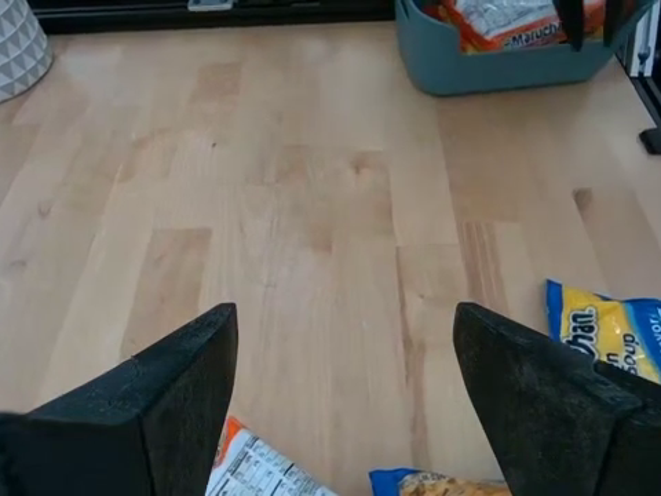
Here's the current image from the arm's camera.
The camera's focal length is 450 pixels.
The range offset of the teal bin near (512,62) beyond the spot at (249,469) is 17 cm.
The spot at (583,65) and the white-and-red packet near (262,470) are 42 cm apart.
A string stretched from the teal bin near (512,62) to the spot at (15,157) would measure 45 cm.
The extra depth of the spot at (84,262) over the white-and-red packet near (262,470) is 11 cm.
